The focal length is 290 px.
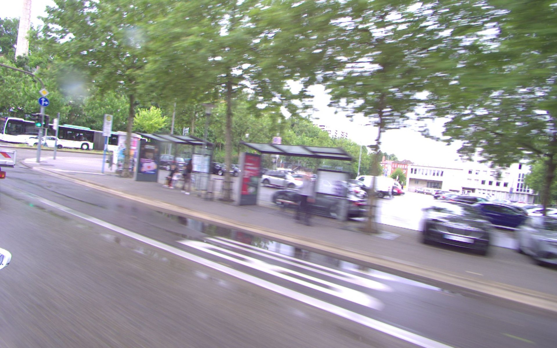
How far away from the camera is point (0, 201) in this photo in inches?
300

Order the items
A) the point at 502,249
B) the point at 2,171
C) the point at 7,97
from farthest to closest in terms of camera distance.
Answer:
1. the point at 7,97
2. the point at 502,249
3. the point at 2,171

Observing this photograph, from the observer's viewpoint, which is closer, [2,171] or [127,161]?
[2,171]

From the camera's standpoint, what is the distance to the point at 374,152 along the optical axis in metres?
10.2

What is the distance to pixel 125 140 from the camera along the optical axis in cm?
1976

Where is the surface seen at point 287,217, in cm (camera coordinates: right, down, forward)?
(31, 137, 1138)

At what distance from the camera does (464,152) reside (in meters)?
17.3

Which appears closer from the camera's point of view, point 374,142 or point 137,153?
point 374,142

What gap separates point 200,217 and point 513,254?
10.8 m

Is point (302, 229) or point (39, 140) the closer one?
point (302, 229)

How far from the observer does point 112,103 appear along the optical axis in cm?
3692

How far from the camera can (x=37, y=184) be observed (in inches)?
441

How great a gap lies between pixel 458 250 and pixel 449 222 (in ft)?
3.83

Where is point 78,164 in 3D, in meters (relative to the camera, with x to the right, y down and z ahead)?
(-15.78, -1.31, 22.46)

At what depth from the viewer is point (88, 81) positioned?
15.4 m

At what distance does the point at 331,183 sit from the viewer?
1195 cm

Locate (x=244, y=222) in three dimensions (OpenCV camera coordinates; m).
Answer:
(-1.09, 1.20, 8.79)

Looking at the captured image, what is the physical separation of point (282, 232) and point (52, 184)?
10318 millimetres

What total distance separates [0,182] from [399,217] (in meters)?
17.8

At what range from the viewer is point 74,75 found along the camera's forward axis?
14.6 metres

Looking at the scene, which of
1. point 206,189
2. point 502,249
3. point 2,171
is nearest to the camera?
point 2,171

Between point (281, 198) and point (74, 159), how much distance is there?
21.5 meters

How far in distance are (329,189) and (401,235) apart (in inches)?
127
